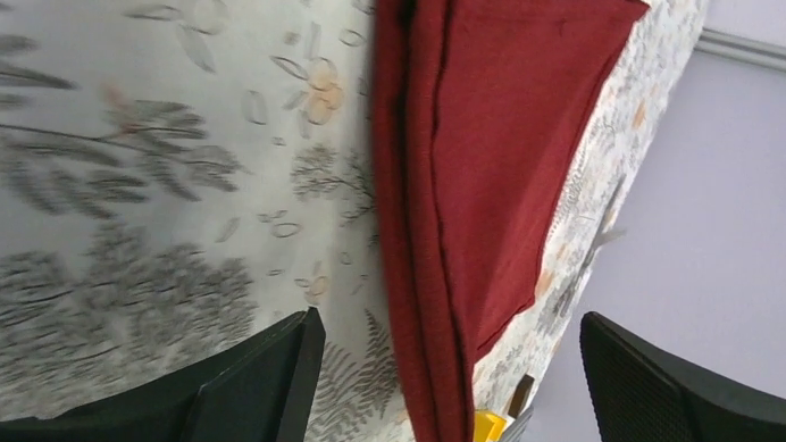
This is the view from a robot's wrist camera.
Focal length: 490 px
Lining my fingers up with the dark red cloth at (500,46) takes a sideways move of 2 cm to the right.
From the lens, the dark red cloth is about 19 cm away.
